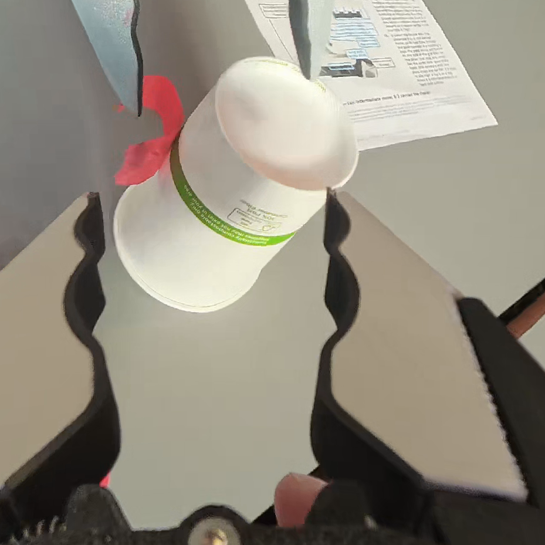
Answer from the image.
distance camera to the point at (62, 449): 0.064 m
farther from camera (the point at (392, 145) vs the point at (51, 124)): The point at (392, 145)
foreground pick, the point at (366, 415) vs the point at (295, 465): The point at (366, 415)
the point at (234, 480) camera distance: 0.234 m
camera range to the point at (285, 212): 0.181 m
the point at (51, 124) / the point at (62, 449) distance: 0.232 m
